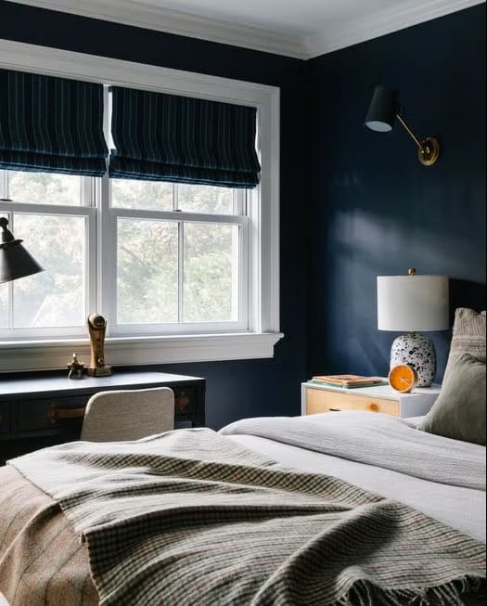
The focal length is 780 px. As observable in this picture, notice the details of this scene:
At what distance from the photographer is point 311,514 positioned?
1.66 metres

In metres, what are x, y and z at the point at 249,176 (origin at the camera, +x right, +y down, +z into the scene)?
(0.04, -0.75, 4.61)

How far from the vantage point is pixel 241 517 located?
5.41 ft

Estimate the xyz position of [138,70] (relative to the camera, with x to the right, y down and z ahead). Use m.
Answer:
(-0.56, -1.25, 4.16)

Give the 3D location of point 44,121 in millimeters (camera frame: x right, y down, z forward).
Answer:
(-991, -908, 3875)

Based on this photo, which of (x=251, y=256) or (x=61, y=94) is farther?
(x=251, y=256)

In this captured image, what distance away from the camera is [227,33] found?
14.7ft

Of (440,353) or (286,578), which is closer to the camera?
(286,578)

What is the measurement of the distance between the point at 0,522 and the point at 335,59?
3.54 meters

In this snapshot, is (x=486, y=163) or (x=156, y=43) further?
(x=156, y=43)

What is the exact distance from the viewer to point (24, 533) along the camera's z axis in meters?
1.86

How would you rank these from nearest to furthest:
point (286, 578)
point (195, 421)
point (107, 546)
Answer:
point (286, 578) → point (107, 546) → point (195, 421)

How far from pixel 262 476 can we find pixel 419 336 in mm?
2158

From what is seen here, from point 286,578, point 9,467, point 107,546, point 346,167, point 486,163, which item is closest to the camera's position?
point 486,163

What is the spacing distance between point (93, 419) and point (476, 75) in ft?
8.94

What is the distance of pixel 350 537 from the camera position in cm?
143

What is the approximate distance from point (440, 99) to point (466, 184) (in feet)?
10.4

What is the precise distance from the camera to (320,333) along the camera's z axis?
4.85 m

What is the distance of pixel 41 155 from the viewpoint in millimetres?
3865

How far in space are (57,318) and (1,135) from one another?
0.96 m

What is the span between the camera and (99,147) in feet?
13.3

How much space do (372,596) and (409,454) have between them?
83 centimetres

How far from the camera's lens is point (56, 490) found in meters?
1.97
